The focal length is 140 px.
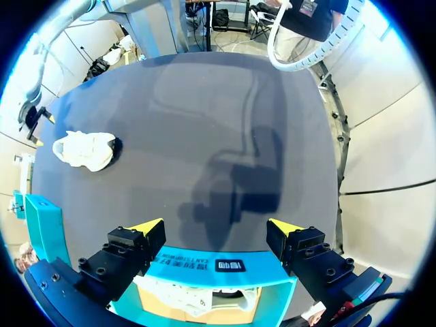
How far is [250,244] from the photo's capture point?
0.30 meters

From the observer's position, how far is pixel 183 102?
369 millimetres

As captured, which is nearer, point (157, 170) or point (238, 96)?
point (157, 170)

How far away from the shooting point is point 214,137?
1.147 ft

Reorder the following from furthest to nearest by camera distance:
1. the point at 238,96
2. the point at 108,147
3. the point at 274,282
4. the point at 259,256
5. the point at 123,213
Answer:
the point at 238,96 > the point at 123,213 > the point at 108,147 > the point at 259,256 > the point at 274,282

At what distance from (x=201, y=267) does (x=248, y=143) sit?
0.30 meters

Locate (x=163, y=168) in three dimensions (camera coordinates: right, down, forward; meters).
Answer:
(-0.130, 0.006, 0.335)

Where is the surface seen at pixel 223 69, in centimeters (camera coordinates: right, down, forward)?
(2.3, -32.1, 39.5)

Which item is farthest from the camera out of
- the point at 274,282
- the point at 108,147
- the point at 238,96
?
the point at 238,96

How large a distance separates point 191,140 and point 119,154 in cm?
21.7

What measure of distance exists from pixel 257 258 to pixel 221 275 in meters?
0.10

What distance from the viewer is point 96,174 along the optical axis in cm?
33.1

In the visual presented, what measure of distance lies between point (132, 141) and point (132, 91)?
0.651ft

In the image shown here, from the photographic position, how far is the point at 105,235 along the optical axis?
0.30 m

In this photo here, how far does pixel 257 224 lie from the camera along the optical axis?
31.0cm

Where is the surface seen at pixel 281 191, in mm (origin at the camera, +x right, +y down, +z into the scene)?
(157, 61, 325)

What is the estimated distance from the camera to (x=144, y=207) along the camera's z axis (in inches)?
12.49

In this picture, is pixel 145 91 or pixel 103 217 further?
pixel 145 91

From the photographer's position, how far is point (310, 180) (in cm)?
32.9

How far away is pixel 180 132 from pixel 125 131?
181 mm

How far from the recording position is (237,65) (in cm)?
40.0

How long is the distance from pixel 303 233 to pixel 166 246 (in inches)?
12.69
